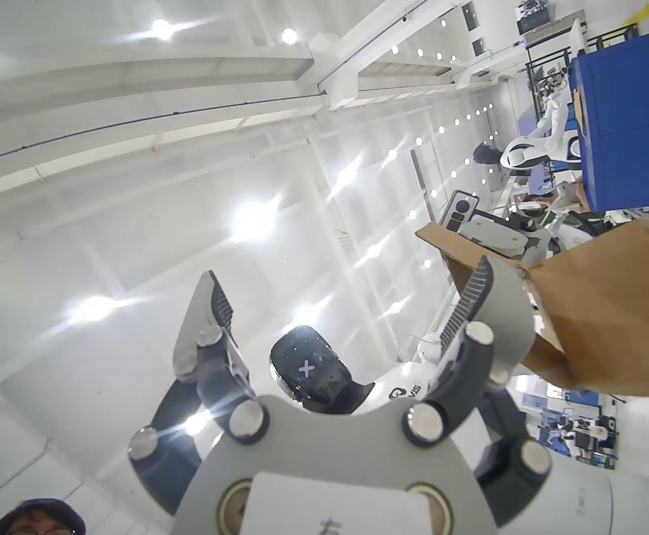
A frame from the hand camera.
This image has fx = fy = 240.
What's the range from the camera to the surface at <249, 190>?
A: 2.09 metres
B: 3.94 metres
B
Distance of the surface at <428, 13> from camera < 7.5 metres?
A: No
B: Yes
B
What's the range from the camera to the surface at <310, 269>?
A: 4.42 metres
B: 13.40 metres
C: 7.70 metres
A
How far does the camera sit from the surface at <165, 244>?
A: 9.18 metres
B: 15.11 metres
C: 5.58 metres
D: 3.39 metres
D
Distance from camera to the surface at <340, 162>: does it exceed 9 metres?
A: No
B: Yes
A
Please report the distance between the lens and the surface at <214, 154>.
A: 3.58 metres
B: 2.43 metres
A
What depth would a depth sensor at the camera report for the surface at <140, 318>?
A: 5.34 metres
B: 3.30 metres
B
